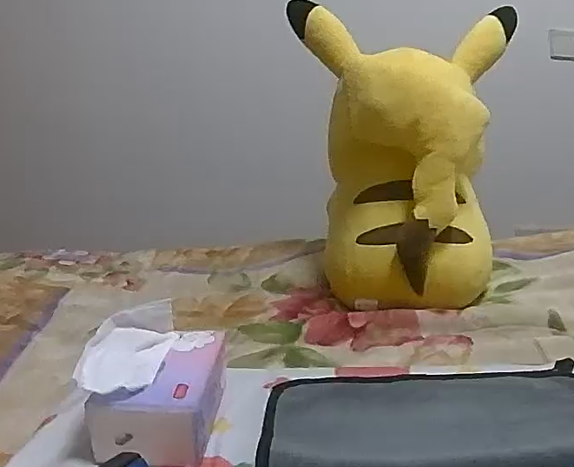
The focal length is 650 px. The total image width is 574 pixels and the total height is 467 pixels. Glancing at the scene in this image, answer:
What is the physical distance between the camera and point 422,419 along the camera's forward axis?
0.523 m

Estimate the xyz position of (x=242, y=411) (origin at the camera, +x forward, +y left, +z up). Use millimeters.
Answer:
(573, 42, -161)

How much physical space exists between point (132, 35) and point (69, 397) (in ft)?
4.641

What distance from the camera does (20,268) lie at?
1008 millimetres

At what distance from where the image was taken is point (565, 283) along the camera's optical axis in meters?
0.943

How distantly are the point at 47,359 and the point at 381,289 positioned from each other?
43.6 centimetres

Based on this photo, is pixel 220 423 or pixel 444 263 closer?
pixel 220 423

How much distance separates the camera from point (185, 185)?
1.902 meters

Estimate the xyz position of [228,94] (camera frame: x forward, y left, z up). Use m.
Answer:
(1.837, 0.172, 0.401)

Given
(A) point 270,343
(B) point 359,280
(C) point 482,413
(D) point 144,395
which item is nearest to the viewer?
(D) point 144,395

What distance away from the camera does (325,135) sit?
185.7cm

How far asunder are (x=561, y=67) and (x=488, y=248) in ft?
3.827

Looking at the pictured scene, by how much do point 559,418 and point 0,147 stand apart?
1.847 metres

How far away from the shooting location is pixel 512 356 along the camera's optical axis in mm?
701

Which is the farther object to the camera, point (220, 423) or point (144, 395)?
point (220, 423)

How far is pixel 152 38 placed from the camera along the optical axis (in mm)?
1804

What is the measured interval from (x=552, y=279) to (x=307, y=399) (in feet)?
1.838

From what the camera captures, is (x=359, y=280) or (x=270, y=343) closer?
(x=270, y=343)

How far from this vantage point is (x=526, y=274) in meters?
0.985

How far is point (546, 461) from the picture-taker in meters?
0.432

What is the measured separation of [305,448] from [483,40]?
2.378 ft

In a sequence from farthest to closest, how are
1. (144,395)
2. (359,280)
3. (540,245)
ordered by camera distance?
(540,245)
(359,280)
(144,395)

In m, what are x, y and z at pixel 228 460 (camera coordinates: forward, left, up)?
(0.492, 0.049, -0.178)
